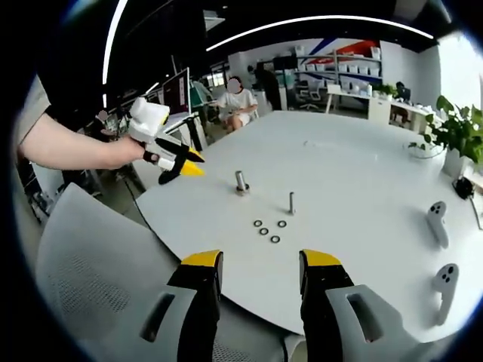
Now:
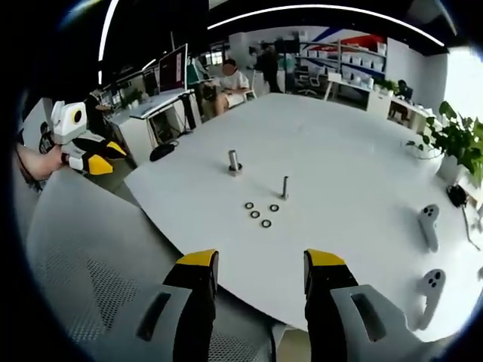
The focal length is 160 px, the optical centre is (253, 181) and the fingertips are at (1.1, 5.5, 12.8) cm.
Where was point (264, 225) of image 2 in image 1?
[273, 240]
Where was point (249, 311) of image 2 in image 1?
[260, 324]
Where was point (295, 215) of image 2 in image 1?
[302, 228]
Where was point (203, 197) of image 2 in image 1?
[212, 217]
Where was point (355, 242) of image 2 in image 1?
[363, 250]
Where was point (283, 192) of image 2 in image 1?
[290, 208]
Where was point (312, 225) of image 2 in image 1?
[319, 238]
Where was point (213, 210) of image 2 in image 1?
[222, 230]
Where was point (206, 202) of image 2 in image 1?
[215, 222]
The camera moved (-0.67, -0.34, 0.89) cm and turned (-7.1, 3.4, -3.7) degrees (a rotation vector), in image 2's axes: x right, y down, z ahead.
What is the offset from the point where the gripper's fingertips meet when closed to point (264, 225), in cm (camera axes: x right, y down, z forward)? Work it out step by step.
Same point in image 1: (273, 240)
Lens distortion: small
Corrected for the turn = (273, 240) rotated by (7.1, -3.4, 3.7) degrees = (260, 219)
Disparity in y = 219 - 225 = -6 px, too small to triangulate
Depth by eye ≈ 29.5 cm
Right of the camera = (x - centre x) × depth / focal length = (264 - 253) × 29.5 / 160 = 2.0 cm
Down from the camera = (y - centre y) × depth / focal length = (225 - 181) × 29.5 / 160 = 8.1 cm
Offset = (right, down, depth) - fingertips = (2.0, 8.1, 29.5) - (1.1, 5.5, 12.8) = (0.9, 2.6, 16.7) cm
Between the fingers? no
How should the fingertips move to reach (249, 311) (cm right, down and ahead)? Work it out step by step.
Same point in image 1: (260, 324)
Lens distortion: too large to triangulate
Depth by eye ≈ 18.6 cm
Right of the camera ≈ -0.7 cm
Down from the camera ≈ 20.0 cm
Offset = (right, down, depth) - fingertips = (-0.7, 20.0, 18.6) - (1.1, 5.5, 12.8) = (-1.8, 14.5, 5.8) cm
Between the fingers? no
